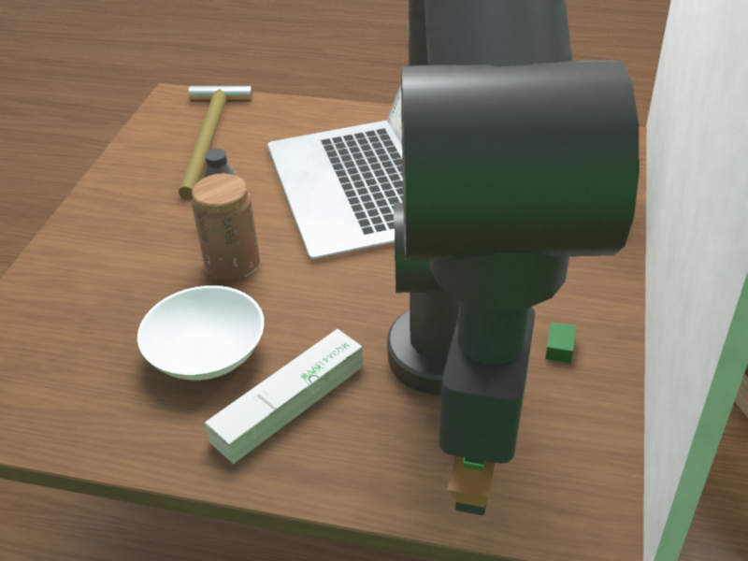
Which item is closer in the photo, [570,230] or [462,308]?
[570,230]

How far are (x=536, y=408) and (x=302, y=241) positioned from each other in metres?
0.43

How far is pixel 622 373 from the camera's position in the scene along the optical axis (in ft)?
3.57

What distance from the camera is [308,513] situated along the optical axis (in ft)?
3.13

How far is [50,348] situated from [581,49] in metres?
2.52

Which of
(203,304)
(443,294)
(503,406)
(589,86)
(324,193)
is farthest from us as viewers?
(324,193)

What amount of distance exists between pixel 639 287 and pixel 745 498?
2.664ft

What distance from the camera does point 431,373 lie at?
3.446 ft

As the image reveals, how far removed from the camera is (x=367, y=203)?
134.0cm

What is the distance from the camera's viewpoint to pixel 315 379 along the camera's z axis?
3.437 feet

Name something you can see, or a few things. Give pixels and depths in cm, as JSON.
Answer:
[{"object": "bowl", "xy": [201, 332], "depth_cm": 115.8}, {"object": "hammer", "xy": [208, 127], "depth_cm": 149.3}]

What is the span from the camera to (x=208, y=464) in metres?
1.01

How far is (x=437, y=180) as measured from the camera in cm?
41.9

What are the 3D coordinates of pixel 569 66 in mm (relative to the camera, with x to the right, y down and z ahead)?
(96, -105, 439)

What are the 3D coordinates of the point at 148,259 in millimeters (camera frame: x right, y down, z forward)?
(-322, -30, 1279)

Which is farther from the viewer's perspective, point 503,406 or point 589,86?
point 503,406

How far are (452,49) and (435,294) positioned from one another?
1.821ft

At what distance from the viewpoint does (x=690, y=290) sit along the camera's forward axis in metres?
0.82
